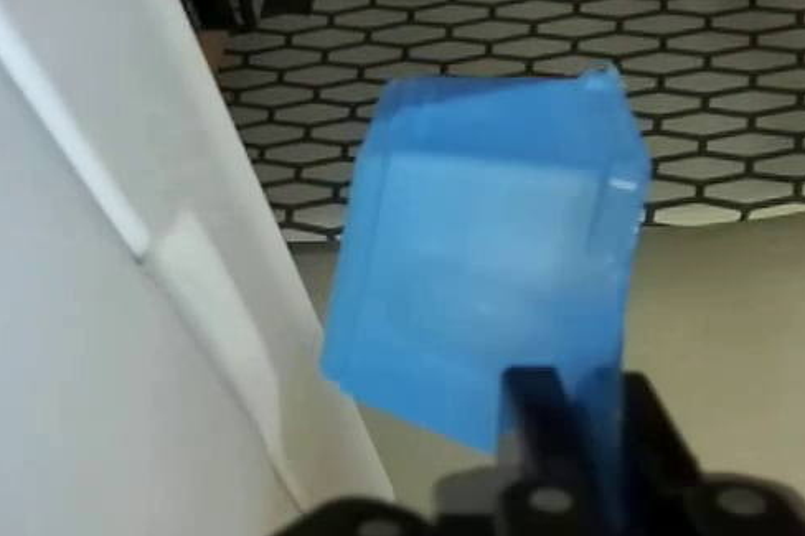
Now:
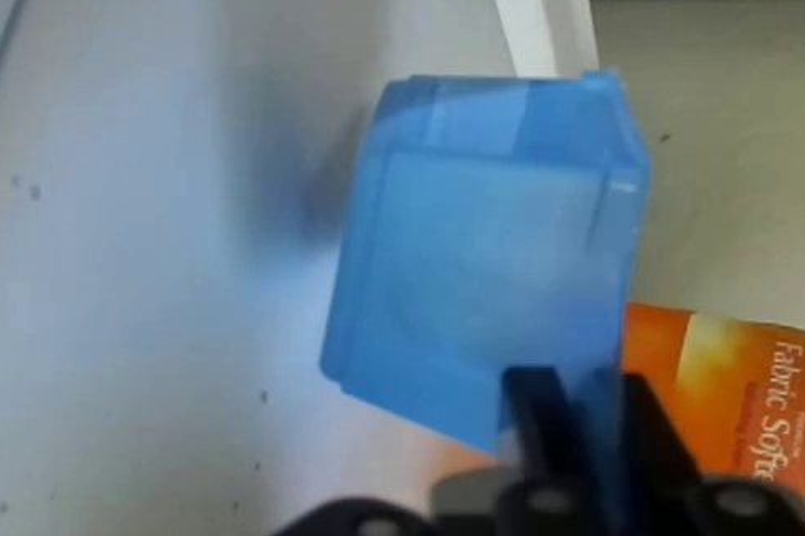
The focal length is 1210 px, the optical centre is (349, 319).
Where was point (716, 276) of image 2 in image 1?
hidden
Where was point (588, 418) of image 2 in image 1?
on the gripper
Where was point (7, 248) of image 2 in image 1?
out of view
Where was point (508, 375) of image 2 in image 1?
on the gripper
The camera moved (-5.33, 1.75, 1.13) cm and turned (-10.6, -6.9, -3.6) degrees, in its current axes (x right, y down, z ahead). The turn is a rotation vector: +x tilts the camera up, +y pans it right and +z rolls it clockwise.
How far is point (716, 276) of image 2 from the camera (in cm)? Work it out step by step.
In image 1: hidden, so can't triangulate
Depth by eye ≈ 79.0 cm
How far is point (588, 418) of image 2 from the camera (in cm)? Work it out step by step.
In image 1: it moves with the camera, so can't triangulate
Depth by eye ≈ 15.5 cm
